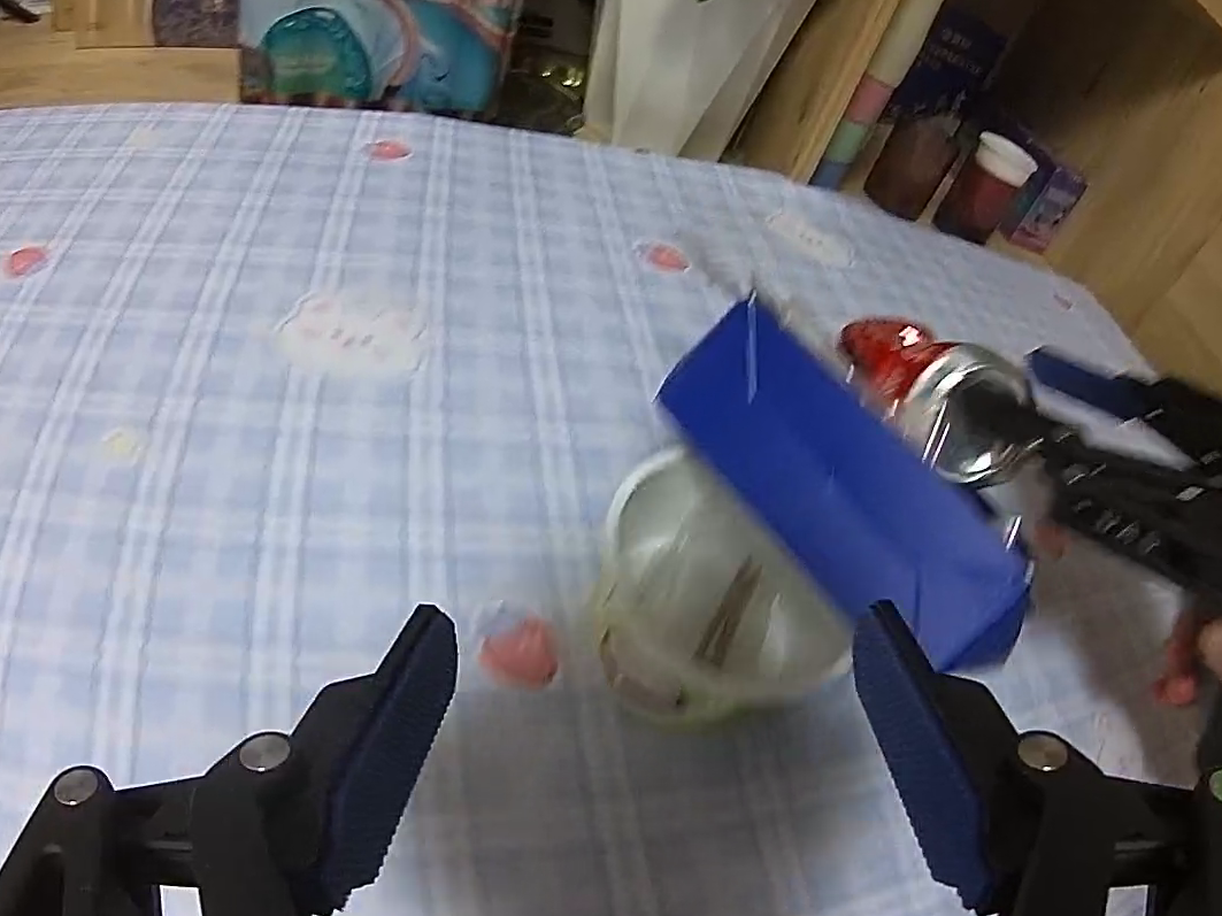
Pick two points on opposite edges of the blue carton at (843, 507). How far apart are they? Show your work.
True span ≈ 4.2 cm
Edge pixels: (797, 559), (903, 441)
Apparent span = √((903 - 797)² + (559 - 441)²) = 159 px
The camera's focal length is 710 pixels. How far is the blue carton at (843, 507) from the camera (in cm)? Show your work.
Distance from the camera = focal length · true span / apparent span = 710 · 4.2 / 159 = 18.8 cm
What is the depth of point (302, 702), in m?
0.180
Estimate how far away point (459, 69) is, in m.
0.425
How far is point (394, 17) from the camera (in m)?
0.388
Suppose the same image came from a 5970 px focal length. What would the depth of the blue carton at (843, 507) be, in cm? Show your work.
Distance from the camera = focal length · true span / apparent span = 5970 · 4.2 / 159 = 157.7 cm
